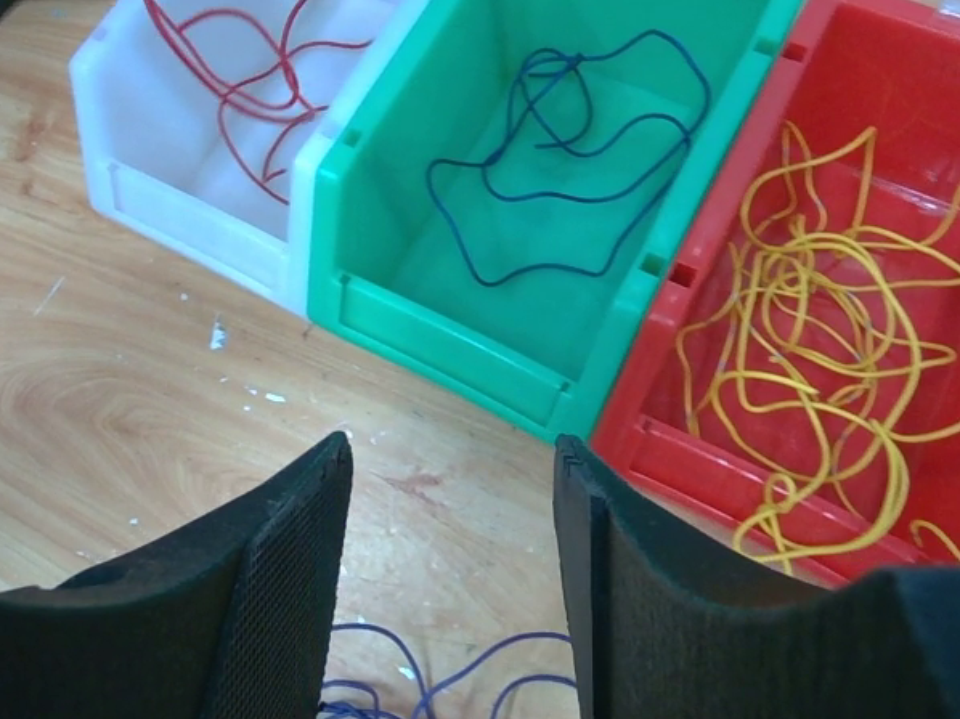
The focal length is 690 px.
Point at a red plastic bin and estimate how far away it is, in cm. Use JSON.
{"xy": [920, 76], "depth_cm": 23.7}
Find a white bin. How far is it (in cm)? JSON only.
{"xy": [130, 117], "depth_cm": 29.1}
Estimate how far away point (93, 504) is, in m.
0.297
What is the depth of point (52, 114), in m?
0.365
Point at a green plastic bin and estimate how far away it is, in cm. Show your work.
Location: (451, 69)
Edge pixels: (388, 65), (691, 218)
Span in the image = √((691 - 388)² + (218 - 65)²) = 339 px
Actual span ≈ 11.9 cm
Depth = focal length × actual span / span in the image = 690 × 11.9 / 339 = 24.2 cm
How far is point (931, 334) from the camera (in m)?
0.259
